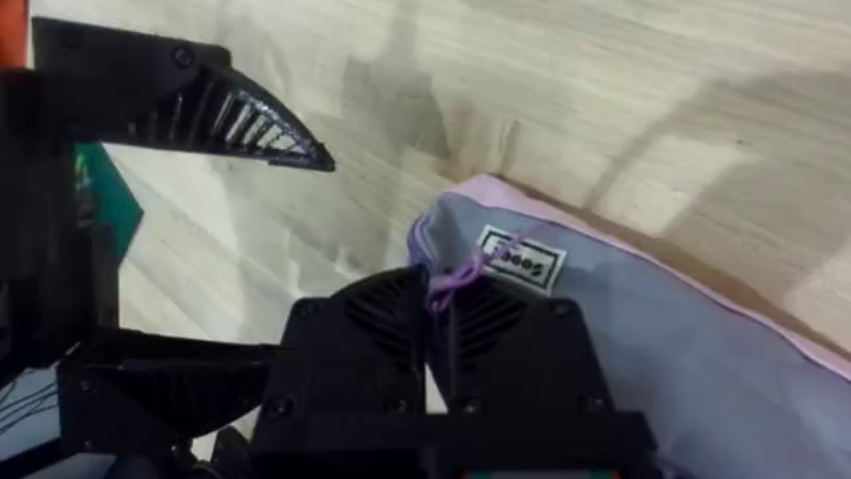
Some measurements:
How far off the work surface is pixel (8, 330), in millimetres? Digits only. 180
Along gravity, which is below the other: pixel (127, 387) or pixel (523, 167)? pixel (523, 167)
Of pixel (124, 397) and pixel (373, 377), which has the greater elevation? pixel (373, 377)
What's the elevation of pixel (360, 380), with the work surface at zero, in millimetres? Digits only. 178
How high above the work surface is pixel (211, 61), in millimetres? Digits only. 136
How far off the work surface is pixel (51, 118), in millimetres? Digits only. 171
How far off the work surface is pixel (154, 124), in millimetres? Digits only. 147
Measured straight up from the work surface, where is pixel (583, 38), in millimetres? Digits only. 0
